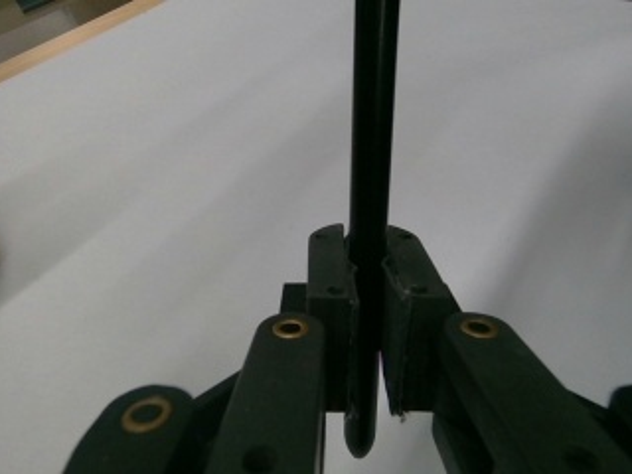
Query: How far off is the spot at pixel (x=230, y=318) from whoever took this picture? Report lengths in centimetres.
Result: 18.2 centimetres
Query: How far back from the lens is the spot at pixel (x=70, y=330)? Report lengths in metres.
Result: 0.186 metres
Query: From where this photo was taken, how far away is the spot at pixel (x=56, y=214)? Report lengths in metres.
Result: 0.236 metres
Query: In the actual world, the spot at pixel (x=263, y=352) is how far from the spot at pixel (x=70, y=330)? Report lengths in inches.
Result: 6.2 inches
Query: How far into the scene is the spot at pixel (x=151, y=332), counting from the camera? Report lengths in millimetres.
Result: 181 millimetres
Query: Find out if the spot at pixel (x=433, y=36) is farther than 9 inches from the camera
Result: yes
